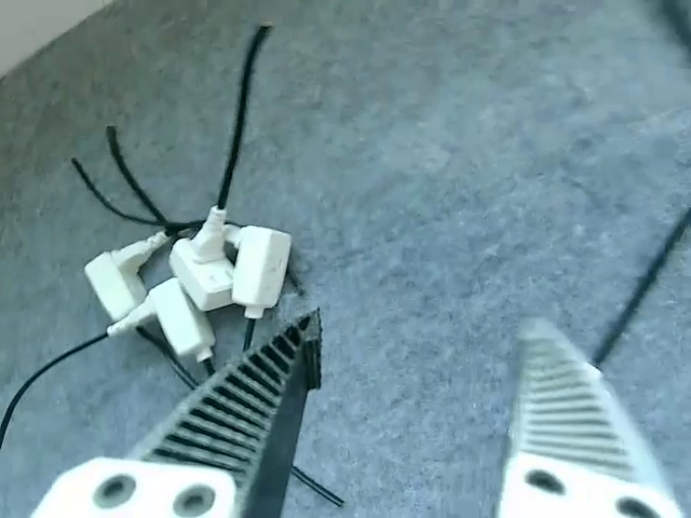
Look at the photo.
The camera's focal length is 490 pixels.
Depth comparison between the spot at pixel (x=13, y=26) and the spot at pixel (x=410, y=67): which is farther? The spot at pixel (x=13, y=26).
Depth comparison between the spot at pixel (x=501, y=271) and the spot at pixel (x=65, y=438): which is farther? The spot at pixel (x=65, y=438).
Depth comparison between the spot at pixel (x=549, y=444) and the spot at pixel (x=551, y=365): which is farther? The spot at pixel (x=551, y=365).
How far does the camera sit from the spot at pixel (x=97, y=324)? About 36.7 centimeters.
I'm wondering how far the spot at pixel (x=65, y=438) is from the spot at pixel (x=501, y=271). About 33.0 centimeters.
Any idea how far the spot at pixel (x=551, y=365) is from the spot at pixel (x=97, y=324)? About 35.0 centimeters.
